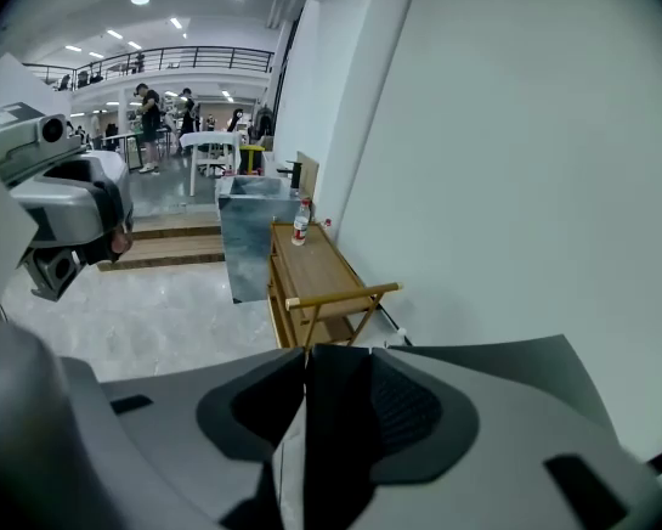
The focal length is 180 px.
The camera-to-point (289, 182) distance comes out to 1.27 meters.
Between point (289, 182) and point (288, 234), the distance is 0.55 meters.
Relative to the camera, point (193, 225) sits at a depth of 1.62 meters.
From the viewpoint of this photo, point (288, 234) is 0.95 meters away.
